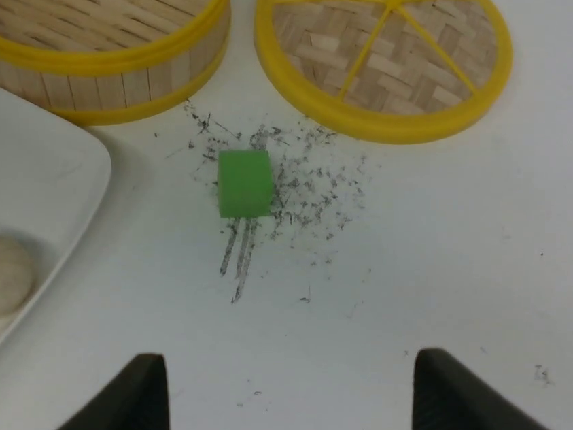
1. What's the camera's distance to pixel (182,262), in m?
0.413 metres
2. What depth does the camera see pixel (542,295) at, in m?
0.436 metres
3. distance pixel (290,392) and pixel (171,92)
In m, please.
0.238 metres
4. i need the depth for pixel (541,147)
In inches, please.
20.0 inches
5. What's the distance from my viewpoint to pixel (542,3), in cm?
60.1 centimetres
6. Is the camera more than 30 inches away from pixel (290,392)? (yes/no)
no
